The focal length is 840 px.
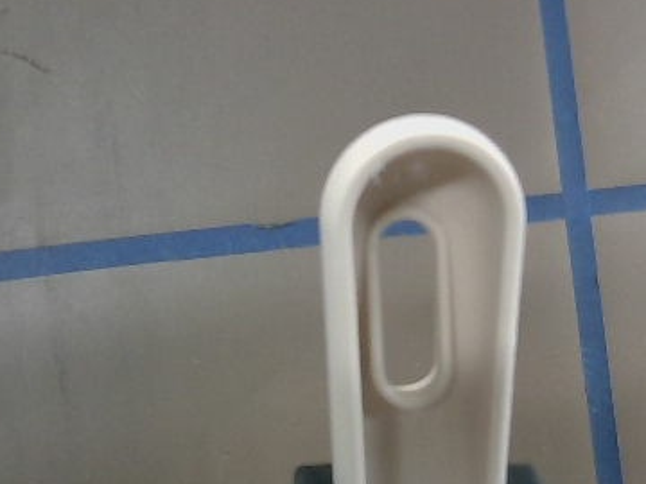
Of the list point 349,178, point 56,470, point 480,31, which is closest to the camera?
point 349,178

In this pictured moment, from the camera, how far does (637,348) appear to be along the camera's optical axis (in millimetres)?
304

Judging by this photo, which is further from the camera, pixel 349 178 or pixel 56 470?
pixel 56 470

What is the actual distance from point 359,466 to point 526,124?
0.661 ft

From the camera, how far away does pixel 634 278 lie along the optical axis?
306mm

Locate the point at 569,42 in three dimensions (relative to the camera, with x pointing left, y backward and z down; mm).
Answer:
(-91, -311, -74)

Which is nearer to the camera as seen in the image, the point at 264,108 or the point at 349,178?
the point at 349,178

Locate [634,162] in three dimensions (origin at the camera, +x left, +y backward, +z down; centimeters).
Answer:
(-11.5, -30.9, -3.0)

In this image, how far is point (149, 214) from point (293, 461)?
0.100 metres

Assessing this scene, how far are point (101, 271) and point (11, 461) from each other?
71mm

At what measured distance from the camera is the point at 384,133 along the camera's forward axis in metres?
0.127

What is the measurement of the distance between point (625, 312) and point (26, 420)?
0.216 m

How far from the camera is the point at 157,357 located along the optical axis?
0.953 feet

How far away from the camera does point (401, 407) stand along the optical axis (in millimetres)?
146

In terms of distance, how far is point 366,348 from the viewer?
144 millimetres

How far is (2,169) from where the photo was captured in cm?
29.2

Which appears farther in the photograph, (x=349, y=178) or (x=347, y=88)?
(x=347, y=88)

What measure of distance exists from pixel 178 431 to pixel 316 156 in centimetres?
10.7

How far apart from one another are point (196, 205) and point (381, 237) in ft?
0.216

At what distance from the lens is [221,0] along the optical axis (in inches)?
11.91

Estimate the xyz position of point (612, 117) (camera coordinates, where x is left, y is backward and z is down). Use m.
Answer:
(-0.107, -0.310, -0.046)

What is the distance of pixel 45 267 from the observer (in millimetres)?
290

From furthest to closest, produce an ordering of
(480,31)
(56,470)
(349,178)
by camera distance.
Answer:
(480,31) > (56,470) > (349,178)
